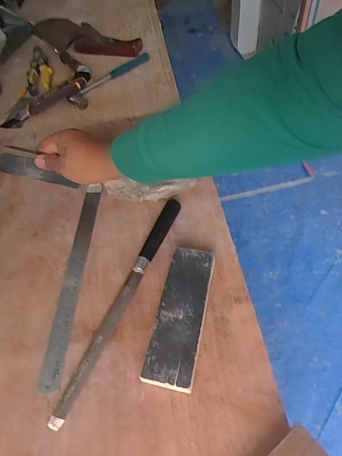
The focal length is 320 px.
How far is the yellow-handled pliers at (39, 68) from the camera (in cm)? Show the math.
Edge pixels: (36, 46), (36, 96)
Real span across the view ≈ 13.4 cm
Span in pixels = 96 - 46 = 50 px
Depth = focal length * real span / span in pixels = 320 * 13.4 / 50 = 85.8 cm
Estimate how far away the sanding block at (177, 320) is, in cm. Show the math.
Edge pixels: (193, 248), (164, 388)
Real span across the view ≈ 18.0 cm
Span in pixels = sqrt((193 - 164)^2 + (388 - 248)^2) = 143 px
Depth = focal length * real span / span in pixels = 320 * 18.0 / 143 = 40.3 cm
